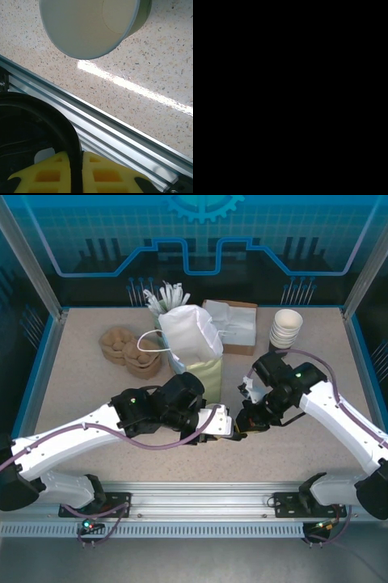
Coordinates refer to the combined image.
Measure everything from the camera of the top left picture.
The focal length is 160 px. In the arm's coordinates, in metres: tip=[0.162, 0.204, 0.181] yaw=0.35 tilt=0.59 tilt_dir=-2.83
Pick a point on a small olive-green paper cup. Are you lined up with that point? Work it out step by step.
Small olive-green paper cup: pixel (94, 24)
Spot straight below the gripper: (145, 80)
Offset right in the image ≈ -0.067 m
Offset up in the image ≈ 0.071 m
Image right, in the arm's axes = (cos(yaw), sin(yaw)) = (cos(0.35), sin(0.35)) = (0.939, 0.343)
Image up, in the arm's axes = (-sin(yaw), cos(yaw)) = (-0.343, 0.939)
Move = offset right × image right + offset up × image up = -0.067 × (0.939, 0.343) + 0.071 × (-0.343, 0.939) = (-0.087, 0.044) m
Target = tip + move = (0.162, 0.204) + (-0.087, 0.044) = (0.075, 0.248) m
Length of the move = √((-0.087)² + 0.044²) = 0.097 m
Lined up (within 0.02 m)? 0.097 ≥ 0.02, so no
